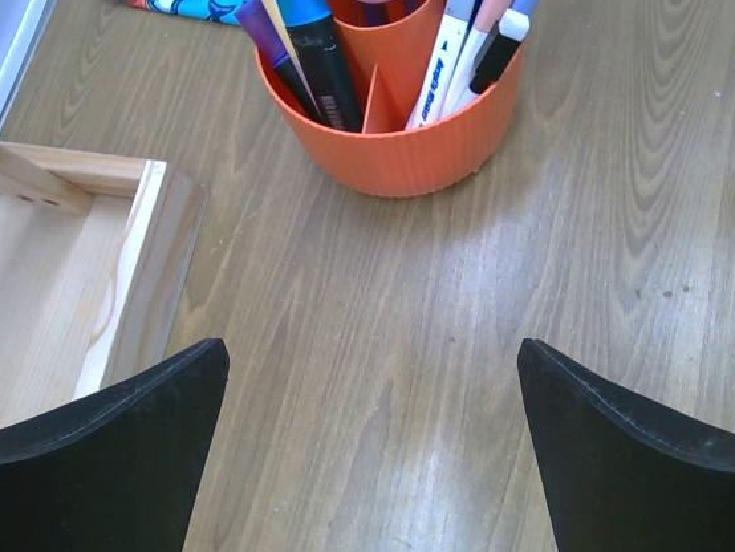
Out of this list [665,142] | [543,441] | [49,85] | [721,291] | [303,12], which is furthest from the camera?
[49,85]

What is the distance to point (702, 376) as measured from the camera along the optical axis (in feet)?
0.93

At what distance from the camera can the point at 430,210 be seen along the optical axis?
1.143 feet

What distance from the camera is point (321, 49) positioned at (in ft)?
0.83

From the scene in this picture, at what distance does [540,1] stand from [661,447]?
1.241 ft

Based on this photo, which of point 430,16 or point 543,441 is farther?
point 430,16

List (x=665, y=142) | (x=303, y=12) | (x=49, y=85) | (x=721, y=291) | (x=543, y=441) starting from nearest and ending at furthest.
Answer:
1. (x=543, y=441)
2. (x=303, y=12)
3. (x=721, y=291)
4. (x=665, y=142)
5. (x=49, y=85)

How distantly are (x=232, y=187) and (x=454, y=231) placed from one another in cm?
16.8

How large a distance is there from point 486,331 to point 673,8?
25.4 cm

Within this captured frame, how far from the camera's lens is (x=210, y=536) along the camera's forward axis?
0.33 m

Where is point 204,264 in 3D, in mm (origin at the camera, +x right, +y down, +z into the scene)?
(-117, -8, 380)

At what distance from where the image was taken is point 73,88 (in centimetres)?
45.4

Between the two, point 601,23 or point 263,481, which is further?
point 601,23

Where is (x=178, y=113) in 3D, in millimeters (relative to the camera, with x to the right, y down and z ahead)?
(-149, -129, 420)

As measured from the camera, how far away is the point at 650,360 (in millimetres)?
292

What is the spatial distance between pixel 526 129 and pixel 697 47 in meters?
0.12

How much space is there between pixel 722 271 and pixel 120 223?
0.41m

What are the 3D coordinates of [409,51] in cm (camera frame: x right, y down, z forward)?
(2.1, -11.4, 26.5)

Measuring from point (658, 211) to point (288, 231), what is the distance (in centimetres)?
24.3

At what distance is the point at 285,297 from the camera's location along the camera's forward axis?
358mm

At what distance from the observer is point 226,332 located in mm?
363

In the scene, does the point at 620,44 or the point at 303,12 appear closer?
the point at 303,12

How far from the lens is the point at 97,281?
39.3 cm
